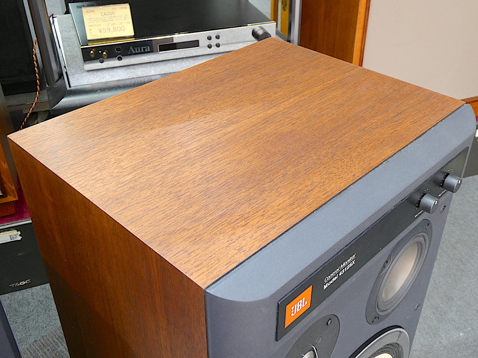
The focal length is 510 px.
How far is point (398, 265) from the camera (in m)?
0.501
